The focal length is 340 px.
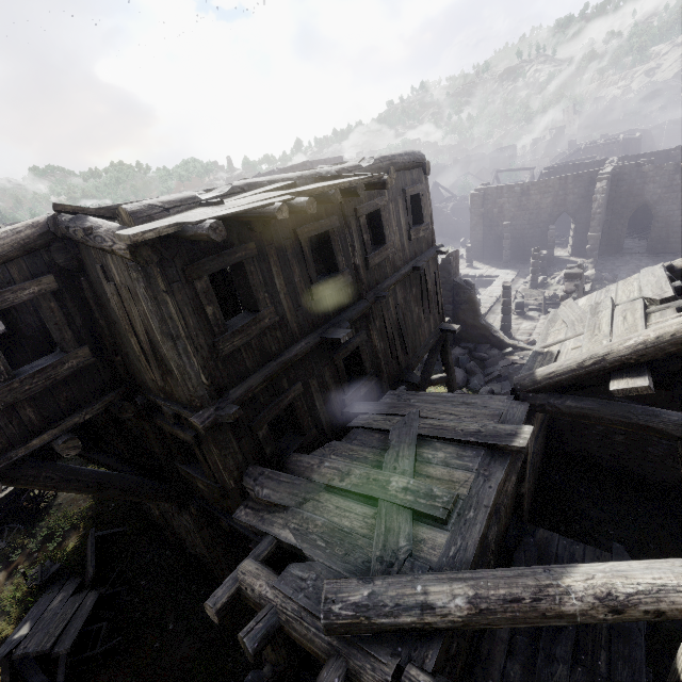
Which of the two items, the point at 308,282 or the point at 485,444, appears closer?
the point at 485,444

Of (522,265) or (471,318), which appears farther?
(522,265)

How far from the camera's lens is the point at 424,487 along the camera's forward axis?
4.60 m

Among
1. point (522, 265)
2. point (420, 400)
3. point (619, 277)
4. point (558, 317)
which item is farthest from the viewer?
point (522, 265)

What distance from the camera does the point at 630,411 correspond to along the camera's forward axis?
17.2 ft

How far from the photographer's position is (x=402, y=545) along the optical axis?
3984 millimetres

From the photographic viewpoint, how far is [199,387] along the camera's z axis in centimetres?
506

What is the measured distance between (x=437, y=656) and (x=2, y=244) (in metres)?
7.36

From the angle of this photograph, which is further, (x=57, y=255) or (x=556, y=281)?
(x=556, y=281)

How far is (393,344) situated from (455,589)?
680 cm

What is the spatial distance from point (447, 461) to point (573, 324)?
191 inches

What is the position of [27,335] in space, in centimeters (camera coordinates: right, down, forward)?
(-785, -15, 853)

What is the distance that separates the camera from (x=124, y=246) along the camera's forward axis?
4258mm

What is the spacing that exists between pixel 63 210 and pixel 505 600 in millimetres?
7148

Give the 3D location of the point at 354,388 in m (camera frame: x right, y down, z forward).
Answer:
(0.32, 1.14, 8.22)

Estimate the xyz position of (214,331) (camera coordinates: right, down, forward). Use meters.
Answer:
(-1.93, -0.14, 5.20)

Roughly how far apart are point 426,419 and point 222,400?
3552mm

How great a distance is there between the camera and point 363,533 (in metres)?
4.37

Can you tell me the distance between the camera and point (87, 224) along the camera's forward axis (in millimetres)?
4812

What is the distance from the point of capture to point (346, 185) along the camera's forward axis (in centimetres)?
557

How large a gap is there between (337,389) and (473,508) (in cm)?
404

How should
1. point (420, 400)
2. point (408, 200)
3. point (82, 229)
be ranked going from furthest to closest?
point (408, 200) → point (420, 400) → point (82, 229)

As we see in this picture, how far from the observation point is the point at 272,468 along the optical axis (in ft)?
20.6
